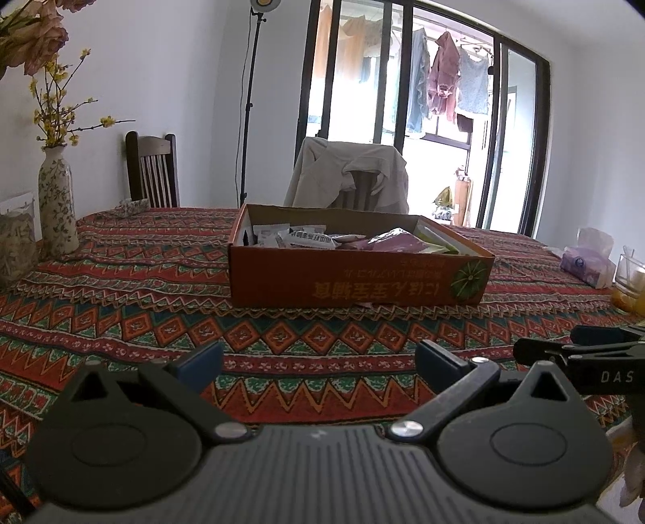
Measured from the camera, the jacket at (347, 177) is 4.2 ft away.
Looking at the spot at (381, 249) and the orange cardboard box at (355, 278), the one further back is the spot at (381, 249).
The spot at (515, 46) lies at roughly 5.7 ft from the camera.
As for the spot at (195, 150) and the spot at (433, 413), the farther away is the spot at (195, 150).
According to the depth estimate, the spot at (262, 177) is 6.3 ft from the camera.
